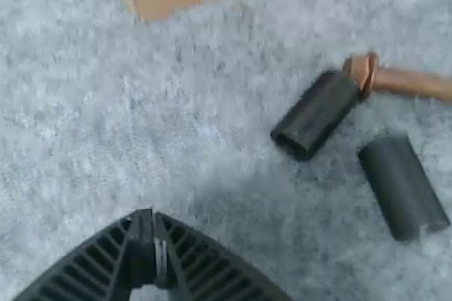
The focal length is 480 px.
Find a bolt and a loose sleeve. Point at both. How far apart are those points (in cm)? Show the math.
Bolt: pixel (425, 85), depth ≈ 18.2 cm
Loose sleeve: pixel (401, 186), depth ≈ 16.0 cm
Gap across the image ≈ 4.1 cm
Depth gap = 18.2 - 16.0 = 2.2 cm
Distance = √(gap across the image² + depth gap²) = √(4.1² + 2.2²) = 4.7 cm
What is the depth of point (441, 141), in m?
0.182
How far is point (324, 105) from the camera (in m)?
0.174
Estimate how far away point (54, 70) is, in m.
0.209
